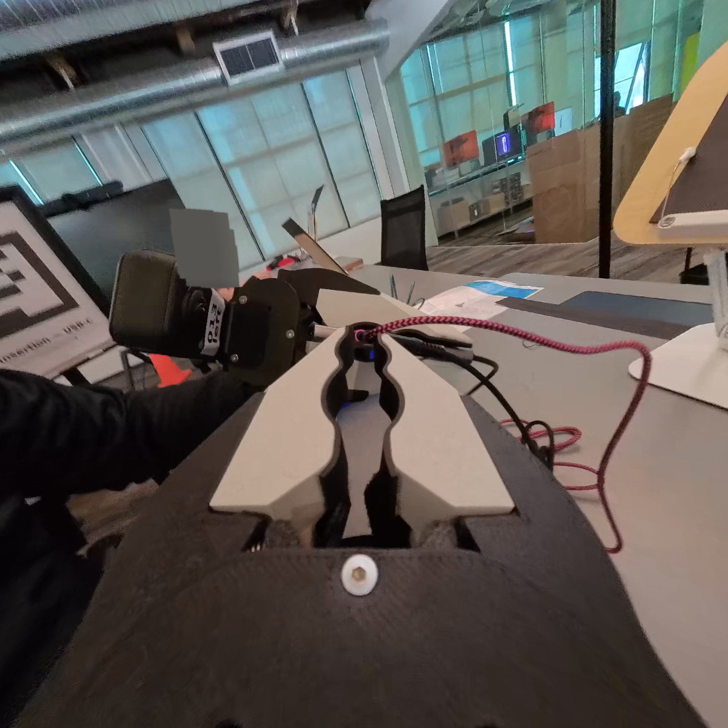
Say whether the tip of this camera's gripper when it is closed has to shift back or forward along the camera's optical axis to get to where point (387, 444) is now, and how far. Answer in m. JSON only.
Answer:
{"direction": "back", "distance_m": 0.074}

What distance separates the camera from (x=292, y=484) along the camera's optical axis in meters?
0.067

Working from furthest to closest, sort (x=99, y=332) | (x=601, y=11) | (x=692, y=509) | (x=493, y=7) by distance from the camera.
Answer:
(x=493, y=7)
(x=601, y=11)
(x=99, y=332)
(x=692, y=509)

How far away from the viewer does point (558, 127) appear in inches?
182.76

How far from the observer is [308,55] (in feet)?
12.029

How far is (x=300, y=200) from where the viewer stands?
16.033 feet

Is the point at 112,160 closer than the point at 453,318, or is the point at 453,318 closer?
the point at 453,318

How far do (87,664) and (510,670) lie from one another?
5.9 cm

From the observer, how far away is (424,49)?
15.155ft

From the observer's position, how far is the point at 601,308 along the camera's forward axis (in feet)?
1.817

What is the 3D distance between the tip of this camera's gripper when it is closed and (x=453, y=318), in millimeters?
56

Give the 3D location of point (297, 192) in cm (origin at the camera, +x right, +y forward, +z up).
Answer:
(-105.3, 483.5, 271.0)

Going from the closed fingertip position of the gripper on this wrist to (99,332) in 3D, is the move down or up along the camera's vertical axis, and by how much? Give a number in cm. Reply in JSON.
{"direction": "up", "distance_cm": 5.3}

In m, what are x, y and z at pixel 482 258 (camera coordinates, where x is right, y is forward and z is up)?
(1.433, 3.704, 1.285)

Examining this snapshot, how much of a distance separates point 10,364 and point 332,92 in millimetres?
5692

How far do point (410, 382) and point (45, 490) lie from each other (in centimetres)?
42.7

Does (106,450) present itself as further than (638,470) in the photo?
Yes

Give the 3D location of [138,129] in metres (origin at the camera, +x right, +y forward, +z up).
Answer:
(-2.908, 3.940, 3.025)

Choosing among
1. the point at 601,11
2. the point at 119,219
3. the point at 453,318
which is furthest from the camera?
the point at 119,219

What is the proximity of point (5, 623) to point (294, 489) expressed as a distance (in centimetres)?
32.6

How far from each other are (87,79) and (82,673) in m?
5.484

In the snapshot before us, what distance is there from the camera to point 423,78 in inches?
186.61

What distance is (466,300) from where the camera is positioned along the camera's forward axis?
793 mm

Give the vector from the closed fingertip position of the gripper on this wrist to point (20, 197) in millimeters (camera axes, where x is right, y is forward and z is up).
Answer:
(-615, 394, 283)

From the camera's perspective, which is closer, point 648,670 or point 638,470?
point 648,670

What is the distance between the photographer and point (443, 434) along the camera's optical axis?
0.264ft

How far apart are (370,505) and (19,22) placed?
374.6cm
